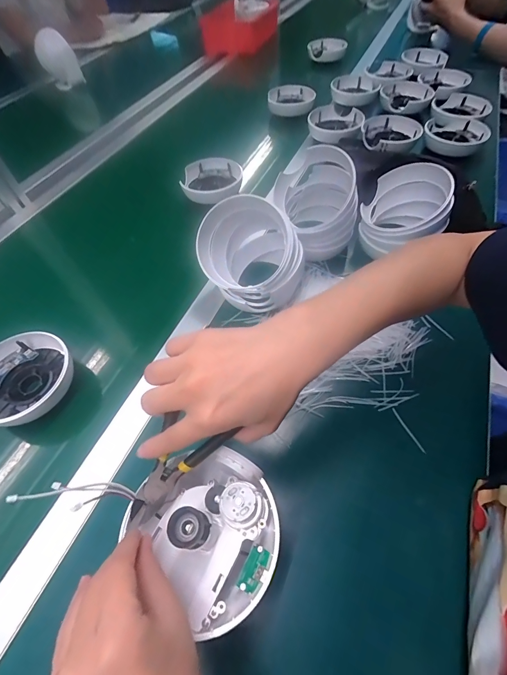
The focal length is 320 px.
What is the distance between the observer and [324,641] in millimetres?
274

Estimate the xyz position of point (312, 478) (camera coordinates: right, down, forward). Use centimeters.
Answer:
(6.6, 15.7, 35.3)

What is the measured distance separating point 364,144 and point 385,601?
0.740m

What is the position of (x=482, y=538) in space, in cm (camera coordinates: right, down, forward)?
(18.4, 16.2, 25.5)

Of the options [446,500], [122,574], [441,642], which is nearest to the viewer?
[122,574]

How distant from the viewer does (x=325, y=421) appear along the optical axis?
1.188ft

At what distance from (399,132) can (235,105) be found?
2.389 feet

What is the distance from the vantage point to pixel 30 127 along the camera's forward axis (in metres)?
1.092

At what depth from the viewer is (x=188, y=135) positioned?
1.074 meters

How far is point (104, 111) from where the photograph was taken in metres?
1.310

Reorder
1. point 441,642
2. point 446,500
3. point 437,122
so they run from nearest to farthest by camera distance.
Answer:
1. point 441,642
2. point 446,500
3. point 437,122

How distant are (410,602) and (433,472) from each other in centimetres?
11.8

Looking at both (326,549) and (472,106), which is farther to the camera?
(472,106)

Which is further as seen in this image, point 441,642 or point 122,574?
point 441,642

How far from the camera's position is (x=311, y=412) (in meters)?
0.365

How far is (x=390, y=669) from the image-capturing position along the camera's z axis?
0.262 meters

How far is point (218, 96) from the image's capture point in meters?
1.060

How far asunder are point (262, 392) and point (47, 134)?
1385 millimetres

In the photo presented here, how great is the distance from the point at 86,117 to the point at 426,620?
1.438 meters

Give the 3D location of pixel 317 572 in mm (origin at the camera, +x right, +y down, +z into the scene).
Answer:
(63, 230, 311)

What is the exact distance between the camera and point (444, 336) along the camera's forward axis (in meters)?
0.408

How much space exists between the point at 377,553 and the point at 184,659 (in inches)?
8.90

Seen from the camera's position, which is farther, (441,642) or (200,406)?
(441,642)
